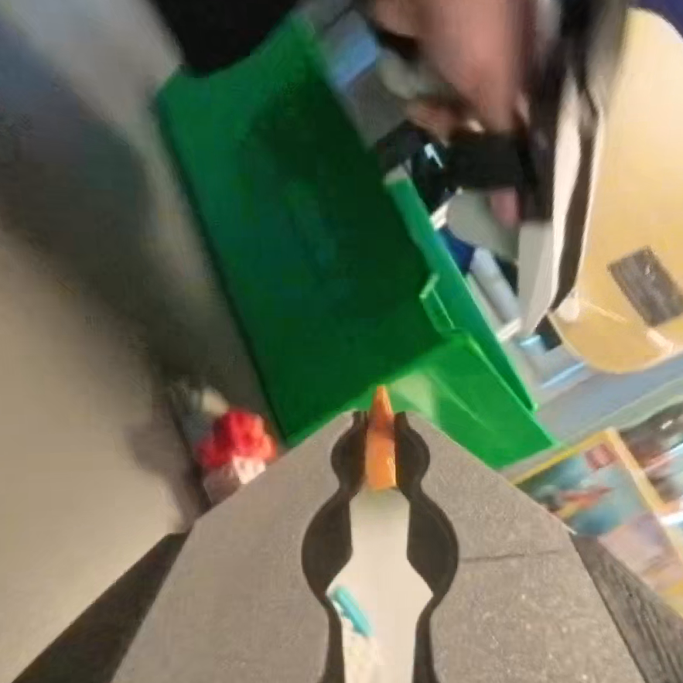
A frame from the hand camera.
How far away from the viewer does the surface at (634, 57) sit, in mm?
~634 mm

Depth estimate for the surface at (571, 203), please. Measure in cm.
~33.9 cm

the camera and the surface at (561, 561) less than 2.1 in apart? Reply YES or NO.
NO

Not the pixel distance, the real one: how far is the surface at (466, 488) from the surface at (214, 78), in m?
~0.355 m

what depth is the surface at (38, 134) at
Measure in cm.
~28.2 cm

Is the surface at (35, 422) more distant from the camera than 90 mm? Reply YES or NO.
YES

